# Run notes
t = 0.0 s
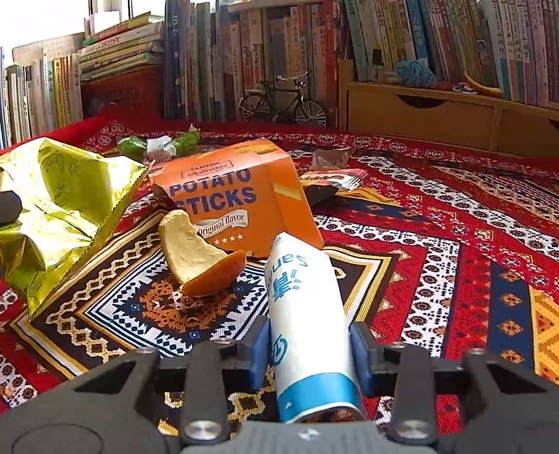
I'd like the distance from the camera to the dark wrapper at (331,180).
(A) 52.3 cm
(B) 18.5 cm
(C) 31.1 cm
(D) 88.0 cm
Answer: C
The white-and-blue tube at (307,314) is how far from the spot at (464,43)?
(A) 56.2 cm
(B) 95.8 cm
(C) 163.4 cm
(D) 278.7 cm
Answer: A
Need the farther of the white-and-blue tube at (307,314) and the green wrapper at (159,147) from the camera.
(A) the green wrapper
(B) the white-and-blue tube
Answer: A
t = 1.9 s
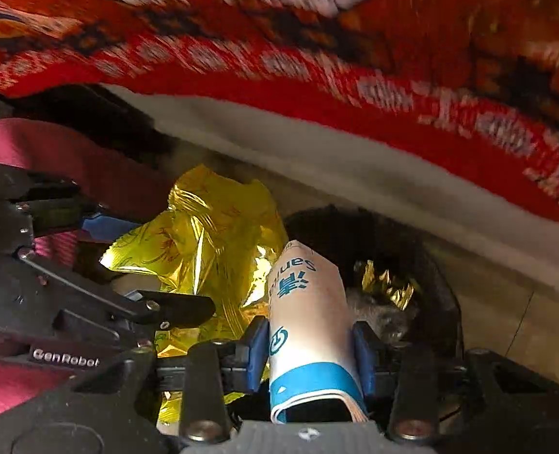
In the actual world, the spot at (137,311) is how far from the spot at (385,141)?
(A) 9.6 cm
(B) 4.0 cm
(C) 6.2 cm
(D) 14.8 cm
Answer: D
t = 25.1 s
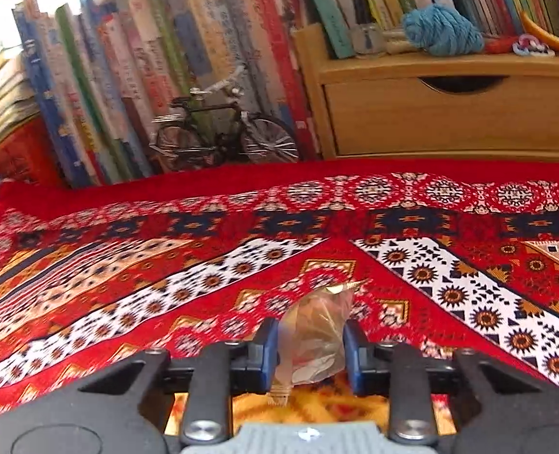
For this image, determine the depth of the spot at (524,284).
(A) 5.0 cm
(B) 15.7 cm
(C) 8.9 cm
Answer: B
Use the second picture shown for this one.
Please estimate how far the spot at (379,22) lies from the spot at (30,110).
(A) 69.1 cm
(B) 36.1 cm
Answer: A
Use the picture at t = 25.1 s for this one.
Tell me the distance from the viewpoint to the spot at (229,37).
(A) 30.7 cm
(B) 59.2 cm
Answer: A
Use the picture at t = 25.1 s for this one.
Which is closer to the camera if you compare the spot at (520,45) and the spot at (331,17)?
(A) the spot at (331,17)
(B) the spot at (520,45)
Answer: B
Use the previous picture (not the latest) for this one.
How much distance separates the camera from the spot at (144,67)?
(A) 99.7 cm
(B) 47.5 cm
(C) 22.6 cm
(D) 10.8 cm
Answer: C
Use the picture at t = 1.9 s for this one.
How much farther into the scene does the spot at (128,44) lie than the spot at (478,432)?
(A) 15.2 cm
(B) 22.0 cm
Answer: A
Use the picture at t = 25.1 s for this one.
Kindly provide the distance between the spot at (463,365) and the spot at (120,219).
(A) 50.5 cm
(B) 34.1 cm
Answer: B
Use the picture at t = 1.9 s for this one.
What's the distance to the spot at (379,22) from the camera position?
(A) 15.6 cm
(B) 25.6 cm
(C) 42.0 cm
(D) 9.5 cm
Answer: D
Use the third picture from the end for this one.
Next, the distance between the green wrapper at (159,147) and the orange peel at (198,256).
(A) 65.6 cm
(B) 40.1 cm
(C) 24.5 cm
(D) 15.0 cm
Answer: C
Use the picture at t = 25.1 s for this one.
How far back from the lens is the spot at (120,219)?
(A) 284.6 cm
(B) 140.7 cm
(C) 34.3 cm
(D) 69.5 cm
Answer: C
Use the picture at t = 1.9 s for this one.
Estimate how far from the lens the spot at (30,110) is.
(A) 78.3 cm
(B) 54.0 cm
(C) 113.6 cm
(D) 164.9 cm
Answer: B
